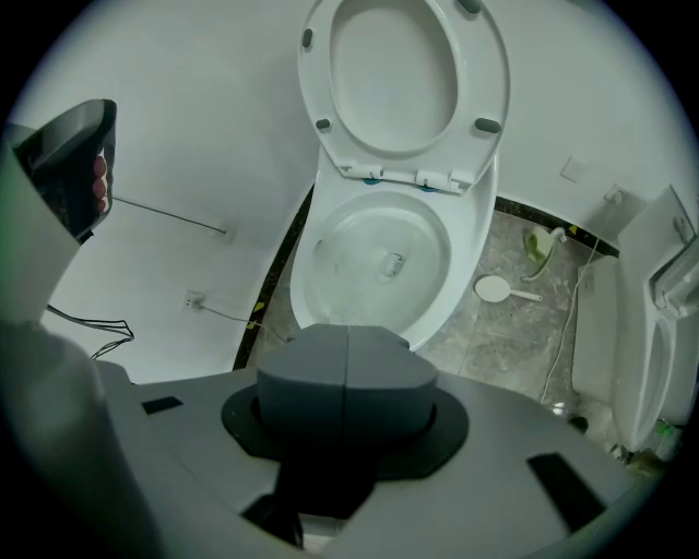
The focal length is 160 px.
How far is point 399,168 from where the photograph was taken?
317 millimetres

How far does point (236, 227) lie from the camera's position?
0.647 metres

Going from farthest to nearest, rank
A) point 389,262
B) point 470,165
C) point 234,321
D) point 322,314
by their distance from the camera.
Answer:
point 234,321 → point 389,262 → point 322,314 → point 470,165

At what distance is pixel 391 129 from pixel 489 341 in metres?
0.751

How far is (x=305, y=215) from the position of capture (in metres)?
0.981

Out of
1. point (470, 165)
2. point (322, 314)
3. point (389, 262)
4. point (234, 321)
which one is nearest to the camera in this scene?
point (470, 165)

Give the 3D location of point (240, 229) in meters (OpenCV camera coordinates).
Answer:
(-0.504, -0.213, 0.669)

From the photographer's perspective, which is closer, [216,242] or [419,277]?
[419,277]

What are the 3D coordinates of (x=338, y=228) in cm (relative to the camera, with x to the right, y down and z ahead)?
(-3.3, -13.3, 45.4)

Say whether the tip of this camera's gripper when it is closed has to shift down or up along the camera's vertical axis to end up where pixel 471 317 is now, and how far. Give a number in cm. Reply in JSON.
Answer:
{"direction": "down", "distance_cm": 10.9}

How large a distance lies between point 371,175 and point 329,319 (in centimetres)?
35.7

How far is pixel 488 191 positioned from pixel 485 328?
21.13 inches

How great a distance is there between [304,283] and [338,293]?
0.105 metres

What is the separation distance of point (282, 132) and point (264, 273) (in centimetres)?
76.8

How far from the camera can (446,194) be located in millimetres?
302

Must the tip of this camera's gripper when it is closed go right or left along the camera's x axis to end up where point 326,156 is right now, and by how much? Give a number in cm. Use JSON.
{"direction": "left", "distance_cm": 5.3}

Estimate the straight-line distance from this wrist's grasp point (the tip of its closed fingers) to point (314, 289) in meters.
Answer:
0.308

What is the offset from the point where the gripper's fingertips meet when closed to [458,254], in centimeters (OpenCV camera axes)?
(20.3, -9.1, 15.9)

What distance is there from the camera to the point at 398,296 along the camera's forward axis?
1.423 feet

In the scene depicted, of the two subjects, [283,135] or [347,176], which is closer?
[347,176]

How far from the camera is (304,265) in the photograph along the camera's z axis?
1.260ft

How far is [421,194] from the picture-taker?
32.6cm

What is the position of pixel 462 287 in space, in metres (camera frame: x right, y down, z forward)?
(0.193, 0.020, 0.249)

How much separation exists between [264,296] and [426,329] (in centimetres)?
85.2

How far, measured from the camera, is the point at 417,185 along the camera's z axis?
321mm

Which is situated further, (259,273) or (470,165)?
(259,273)

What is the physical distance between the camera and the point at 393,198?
376 mm
